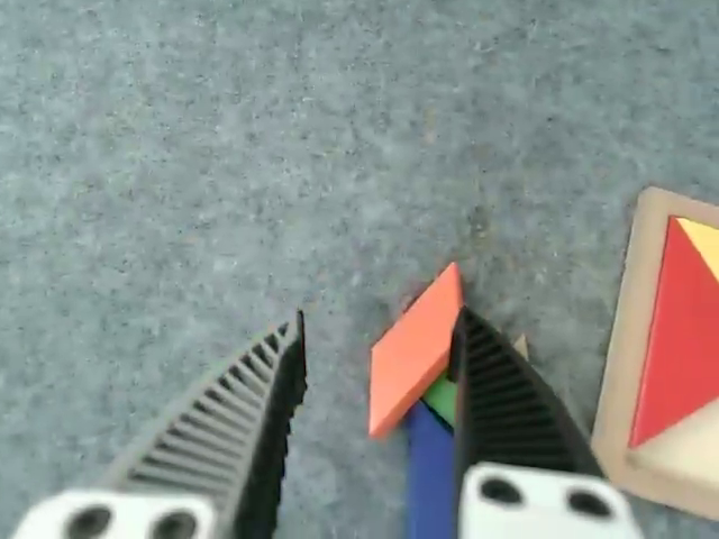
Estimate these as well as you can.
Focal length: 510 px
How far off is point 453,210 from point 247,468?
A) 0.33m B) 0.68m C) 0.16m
C) 0.16m
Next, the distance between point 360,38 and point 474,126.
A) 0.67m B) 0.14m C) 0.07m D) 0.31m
C) 0.07m
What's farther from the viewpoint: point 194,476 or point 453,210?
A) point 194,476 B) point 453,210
B) point 453,210
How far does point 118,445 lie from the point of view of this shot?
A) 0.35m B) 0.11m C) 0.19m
C) 0.19m
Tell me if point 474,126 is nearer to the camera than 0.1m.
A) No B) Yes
A) No
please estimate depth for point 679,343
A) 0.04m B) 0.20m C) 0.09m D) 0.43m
B) 0.20m
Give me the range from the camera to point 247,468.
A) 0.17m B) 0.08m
B) 0.08m
